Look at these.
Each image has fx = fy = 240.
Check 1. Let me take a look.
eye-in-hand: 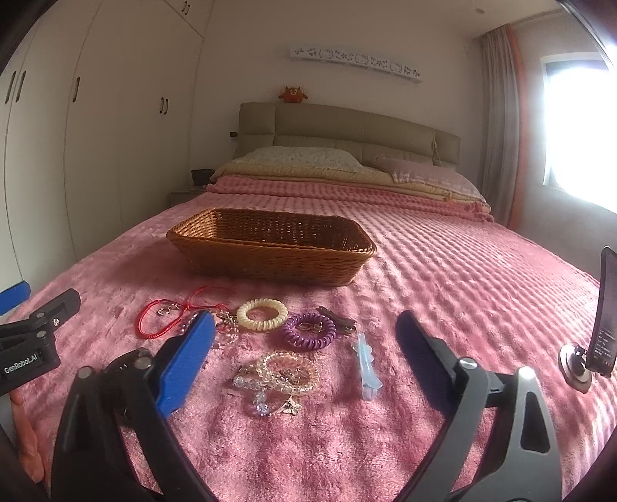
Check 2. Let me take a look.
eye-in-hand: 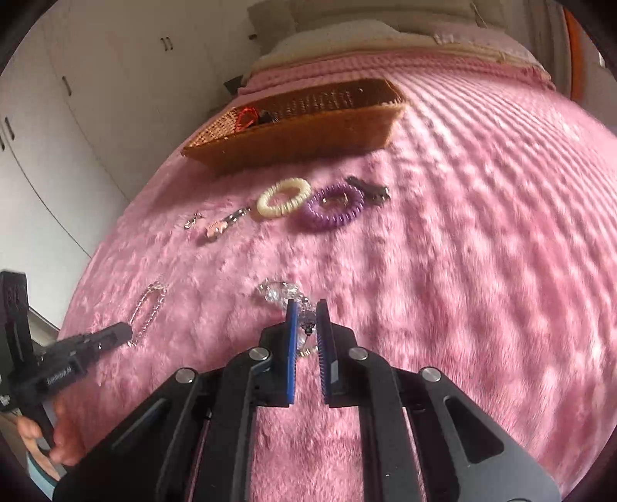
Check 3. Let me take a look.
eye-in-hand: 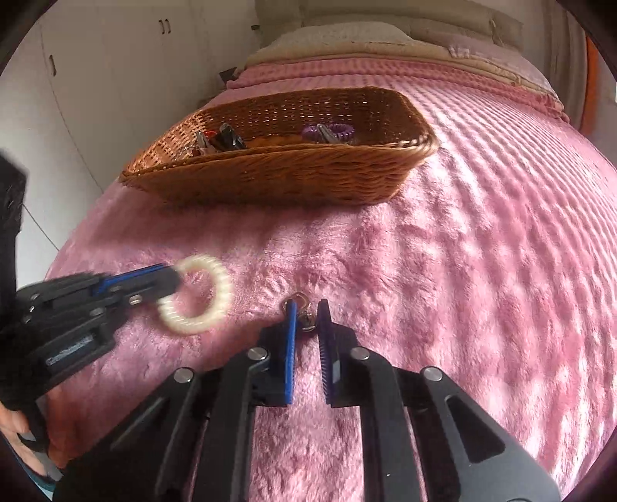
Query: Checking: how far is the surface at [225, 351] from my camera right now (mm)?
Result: Maybe 124 millimeters.
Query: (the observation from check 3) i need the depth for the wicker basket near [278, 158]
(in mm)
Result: Roughly 137 millimeters from the viewpoint.
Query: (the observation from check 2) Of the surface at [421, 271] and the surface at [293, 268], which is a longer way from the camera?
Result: The surface at [293, 268].
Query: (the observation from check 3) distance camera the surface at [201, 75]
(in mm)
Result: Maybe 1295 millimeters.
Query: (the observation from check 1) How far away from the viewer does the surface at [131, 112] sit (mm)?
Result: Somewhere near 952 millimeters.
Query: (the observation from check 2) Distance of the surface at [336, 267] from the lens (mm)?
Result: Close to 167 millimeters.
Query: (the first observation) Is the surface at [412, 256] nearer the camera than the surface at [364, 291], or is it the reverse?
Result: The surface at [364, 291] is closest.
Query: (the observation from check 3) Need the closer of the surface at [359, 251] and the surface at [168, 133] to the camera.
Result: The surface at [359, 251], by the look of it.
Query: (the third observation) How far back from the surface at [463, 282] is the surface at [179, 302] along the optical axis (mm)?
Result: Estimated 23 millimeters.
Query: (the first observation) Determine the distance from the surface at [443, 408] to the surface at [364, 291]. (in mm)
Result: Just about 266 millimeters.
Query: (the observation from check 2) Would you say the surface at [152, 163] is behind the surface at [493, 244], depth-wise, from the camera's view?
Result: yes
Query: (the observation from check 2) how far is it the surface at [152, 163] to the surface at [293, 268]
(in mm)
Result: I get 1363 millimeters.
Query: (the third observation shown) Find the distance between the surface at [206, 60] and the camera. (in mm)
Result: That's 1290 millimeters.
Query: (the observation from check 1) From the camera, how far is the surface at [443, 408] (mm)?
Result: Around 57 millimeters.
